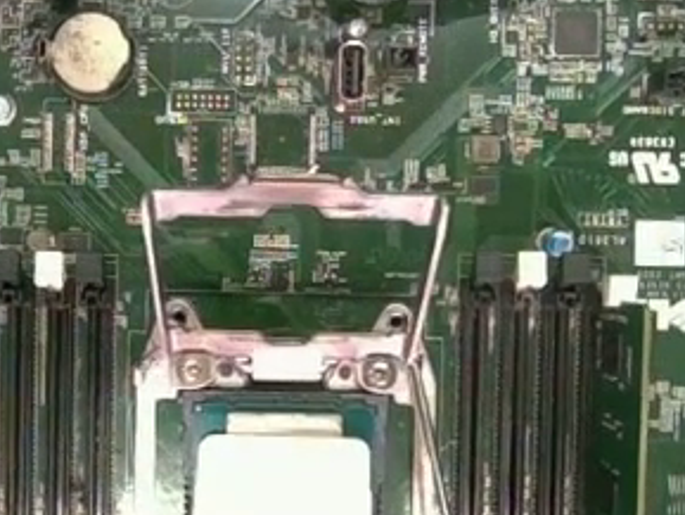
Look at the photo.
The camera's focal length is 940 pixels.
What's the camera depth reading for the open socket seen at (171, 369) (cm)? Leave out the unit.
23.3
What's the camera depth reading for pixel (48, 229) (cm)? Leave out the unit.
23.6
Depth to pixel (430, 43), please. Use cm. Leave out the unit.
24.3
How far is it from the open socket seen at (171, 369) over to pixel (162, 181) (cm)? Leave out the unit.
4.8
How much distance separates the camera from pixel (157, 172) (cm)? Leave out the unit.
23.8
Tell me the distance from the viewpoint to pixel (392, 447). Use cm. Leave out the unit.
24.1
